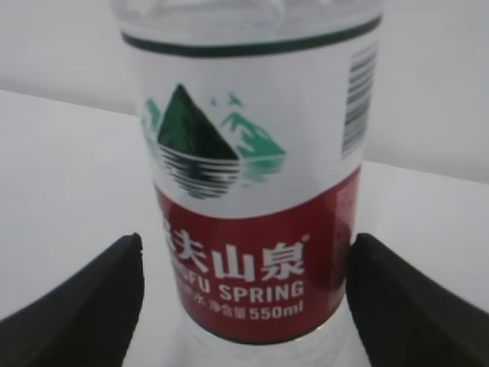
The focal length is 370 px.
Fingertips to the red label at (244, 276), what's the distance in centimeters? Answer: 2.1 centimeters.
